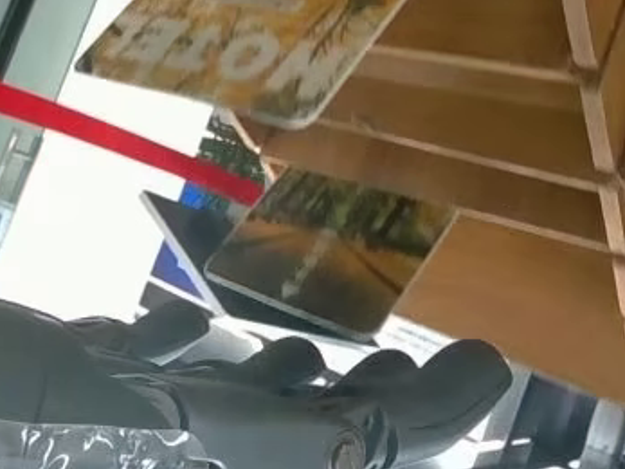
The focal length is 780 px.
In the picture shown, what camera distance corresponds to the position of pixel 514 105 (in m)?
0.156

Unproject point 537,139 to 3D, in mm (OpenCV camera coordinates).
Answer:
(43, -18, 150)

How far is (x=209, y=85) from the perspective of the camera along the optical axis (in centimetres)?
11.5

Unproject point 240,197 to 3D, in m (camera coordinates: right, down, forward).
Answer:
(-0.139, -0.072, 1.481)

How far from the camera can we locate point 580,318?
0.213 metres

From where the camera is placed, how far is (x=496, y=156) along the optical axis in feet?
0.500

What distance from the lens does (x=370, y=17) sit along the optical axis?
0.370ft

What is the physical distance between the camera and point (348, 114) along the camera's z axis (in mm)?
173

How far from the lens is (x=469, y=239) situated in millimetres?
236

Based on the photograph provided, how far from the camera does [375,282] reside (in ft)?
0.579

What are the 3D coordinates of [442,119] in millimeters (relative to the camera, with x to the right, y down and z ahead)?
(27, -24, 161)

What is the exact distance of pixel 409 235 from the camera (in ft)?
0.598

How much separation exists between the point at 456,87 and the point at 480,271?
8.2 centimetres
